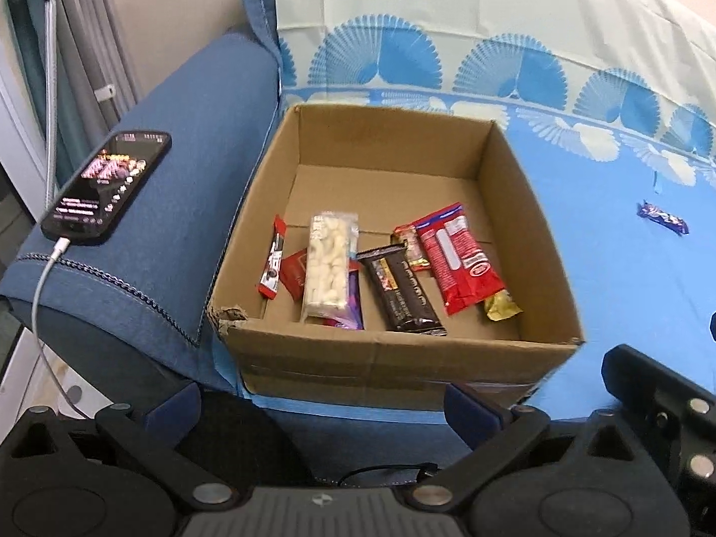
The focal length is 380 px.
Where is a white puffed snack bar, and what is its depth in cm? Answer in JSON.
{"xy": [332, 242], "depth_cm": 36.9}
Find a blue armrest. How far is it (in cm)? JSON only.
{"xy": [122, 305], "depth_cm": 25.7}
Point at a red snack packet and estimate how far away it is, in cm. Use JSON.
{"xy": [466, 276], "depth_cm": 36.6}
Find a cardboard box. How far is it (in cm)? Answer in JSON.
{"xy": [393, 166], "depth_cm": 50.9}
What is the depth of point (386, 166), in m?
0.510
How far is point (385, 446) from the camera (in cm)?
36.1
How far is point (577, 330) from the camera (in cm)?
23.7
